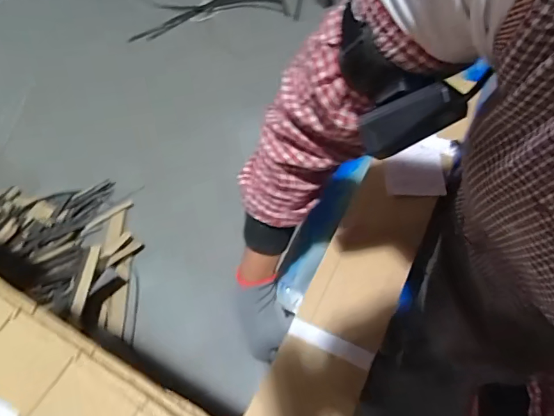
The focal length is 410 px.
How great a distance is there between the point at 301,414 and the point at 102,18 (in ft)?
7.217

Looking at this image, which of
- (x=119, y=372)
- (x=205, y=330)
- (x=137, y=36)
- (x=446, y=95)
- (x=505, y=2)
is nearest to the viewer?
(x=505, y=2)

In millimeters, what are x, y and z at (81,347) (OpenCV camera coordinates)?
(-235, 167, 494)

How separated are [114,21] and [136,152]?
791 millimetres

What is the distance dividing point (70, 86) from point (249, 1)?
36.90 inches

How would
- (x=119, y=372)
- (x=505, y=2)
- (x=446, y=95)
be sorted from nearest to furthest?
(x=505, y=2) → (x=446, y=95) → (x=119, y=372)

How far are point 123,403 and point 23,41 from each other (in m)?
2.131

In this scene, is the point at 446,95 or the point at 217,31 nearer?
the point at 446,95

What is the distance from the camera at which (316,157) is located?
380 mm

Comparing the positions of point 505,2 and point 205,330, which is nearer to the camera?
point 505,2

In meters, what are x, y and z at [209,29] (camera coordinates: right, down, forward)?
(-0.322, -0.852, 1.957)

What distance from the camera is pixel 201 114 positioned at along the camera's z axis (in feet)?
6.037

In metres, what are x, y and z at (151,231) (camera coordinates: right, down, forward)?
(-0.468, 0.087, 1.527)

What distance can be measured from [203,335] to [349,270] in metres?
1.026

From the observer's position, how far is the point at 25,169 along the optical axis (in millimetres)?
1633

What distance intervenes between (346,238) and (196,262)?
109.8 centimetres

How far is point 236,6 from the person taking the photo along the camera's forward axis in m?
2.005

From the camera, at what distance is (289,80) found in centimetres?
36.8

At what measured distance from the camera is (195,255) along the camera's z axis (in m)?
1.540

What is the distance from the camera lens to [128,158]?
1715 millimetres

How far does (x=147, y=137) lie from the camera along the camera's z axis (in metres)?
1.789

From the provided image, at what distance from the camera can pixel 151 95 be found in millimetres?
1841

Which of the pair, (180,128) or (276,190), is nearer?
(276,190)
